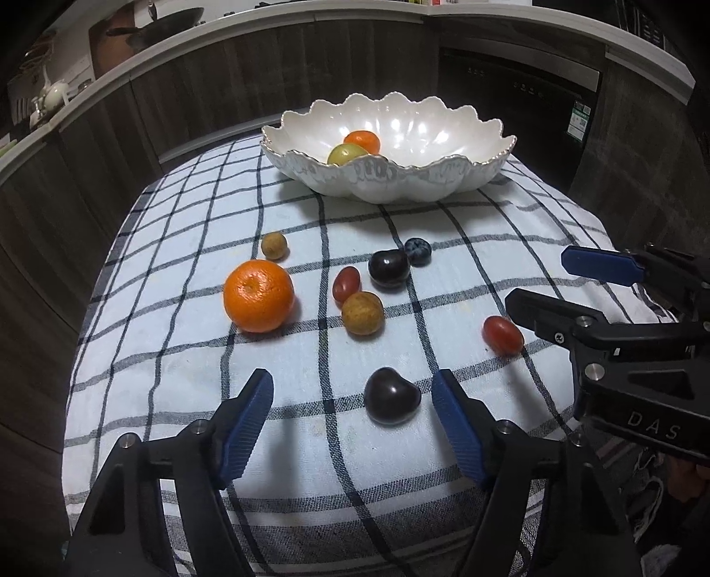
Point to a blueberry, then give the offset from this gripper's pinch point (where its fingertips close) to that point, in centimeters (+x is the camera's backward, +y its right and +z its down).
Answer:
[417,250], offset (-6.4, 4.9, -7.3)

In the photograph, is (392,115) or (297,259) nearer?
(297,259)

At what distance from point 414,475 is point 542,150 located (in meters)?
0.691

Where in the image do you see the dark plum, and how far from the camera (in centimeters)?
[391, 401], 12.2 centimeters

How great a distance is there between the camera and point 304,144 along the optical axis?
1.017 ft

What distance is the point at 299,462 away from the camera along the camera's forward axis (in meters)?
0.122

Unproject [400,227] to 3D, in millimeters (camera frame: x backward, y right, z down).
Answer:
(-232, 44, -67)

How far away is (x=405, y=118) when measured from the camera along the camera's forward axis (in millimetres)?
339

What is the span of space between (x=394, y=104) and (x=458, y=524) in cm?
48.2

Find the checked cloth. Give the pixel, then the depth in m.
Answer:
(186, 337), 0.172 m

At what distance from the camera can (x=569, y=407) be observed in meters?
0.120

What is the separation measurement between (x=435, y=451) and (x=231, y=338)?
5.68 inches

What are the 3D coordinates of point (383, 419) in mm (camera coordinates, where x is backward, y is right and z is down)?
(-124, 16, 57)

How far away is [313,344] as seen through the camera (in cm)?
16.6

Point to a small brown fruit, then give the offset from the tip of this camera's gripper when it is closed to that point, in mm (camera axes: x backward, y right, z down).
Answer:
(274,244), offset (-75, -60, -80)

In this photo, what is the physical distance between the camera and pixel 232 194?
0.290 m

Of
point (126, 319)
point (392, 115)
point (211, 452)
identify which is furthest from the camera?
point (392, 115)

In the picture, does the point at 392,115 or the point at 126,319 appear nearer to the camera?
the point at 126,319

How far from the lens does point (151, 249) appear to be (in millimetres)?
242

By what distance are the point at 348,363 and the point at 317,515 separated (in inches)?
3.48

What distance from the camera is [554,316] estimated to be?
9.1 cm
